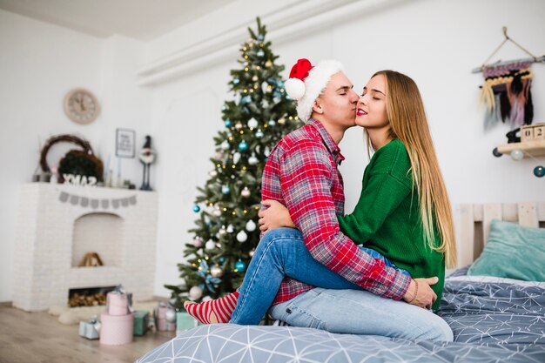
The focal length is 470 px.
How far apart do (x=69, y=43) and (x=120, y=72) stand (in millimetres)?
646

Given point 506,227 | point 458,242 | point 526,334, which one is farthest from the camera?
point 458,242

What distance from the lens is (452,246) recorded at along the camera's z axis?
167 centimetres

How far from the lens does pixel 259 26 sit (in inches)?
137

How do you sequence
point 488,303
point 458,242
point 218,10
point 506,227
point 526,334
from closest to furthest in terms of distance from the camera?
point 526,334 → point 488,303 → point 506,227 → point 458,242 → point 218,10

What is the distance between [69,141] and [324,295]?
15.2 ft

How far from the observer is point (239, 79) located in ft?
11.5

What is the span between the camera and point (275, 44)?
15.2 ft

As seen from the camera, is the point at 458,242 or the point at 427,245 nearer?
the point at 427,245

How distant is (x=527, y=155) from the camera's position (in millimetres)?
2988

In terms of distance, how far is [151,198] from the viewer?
225 inches

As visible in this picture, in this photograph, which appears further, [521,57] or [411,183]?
[521,57]

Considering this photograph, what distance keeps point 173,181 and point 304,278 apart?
171 inches

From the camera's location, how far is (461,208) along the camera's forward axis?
10.5 ft

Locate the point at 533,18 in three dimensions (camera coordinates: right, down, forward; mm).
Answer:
(1710, -1068, 3082)

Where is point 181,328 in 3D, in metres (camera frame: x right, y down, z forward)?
(-0.67, 1.08, 3.46)

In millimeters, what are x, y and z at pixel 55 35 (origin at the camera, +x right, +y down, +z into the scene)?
(-2510, -1690, 5430)

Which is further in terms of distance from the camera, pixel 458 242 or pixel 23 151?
pixel 23 151

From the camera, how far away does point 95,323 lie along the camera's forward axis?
340cm

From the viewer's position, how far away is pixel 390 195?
1.50 metres

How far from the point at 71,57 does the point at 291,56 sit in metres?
2.76

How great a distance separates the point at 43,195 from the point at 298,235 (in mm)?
4021

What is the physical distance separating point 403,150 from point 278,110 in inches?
76.4
